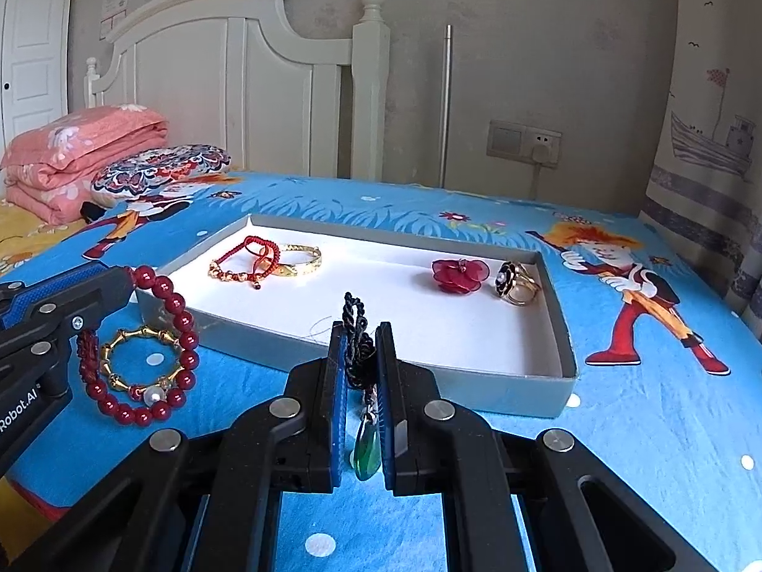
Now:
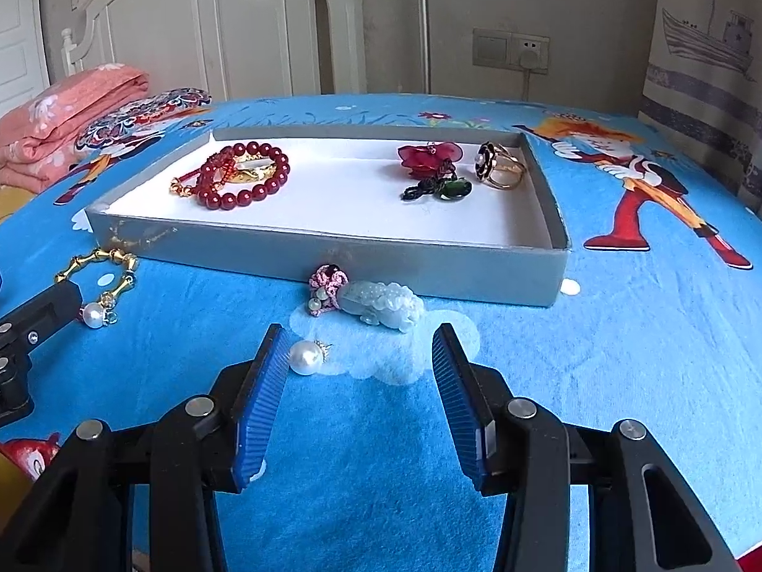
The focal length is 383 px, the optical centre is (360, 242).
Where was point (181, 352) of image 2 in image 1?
hidden
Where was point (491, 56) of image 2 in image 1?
[505, 147]
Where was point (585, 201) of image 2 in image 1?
[589, 317]
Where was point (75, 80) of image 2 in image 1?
[97, 114]
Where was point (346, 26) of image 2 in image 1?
[370, 106]
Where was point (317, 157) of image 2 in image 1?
[352, 257]
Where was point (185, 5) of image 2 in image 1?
[213, 60]
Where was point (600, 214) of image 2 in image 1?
[601, 329]
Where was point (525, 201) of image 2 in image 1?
[538, 318]
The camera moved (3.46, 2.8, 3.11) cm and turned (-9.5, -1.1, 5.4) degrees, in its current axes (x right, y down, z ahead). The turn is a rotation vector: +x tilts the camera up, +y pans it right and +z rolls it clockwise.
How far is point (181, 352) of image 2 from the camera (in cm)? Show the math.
Same point in image 1: hidden, so can't triangulate
Estimated depth ≈ 15.2 cm
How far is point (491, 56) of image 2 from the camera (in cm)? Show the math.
Same point in image 1: (505, 147)
Lens distortion: too large to triangulate
Estimated depth ≈ 74.4 cm
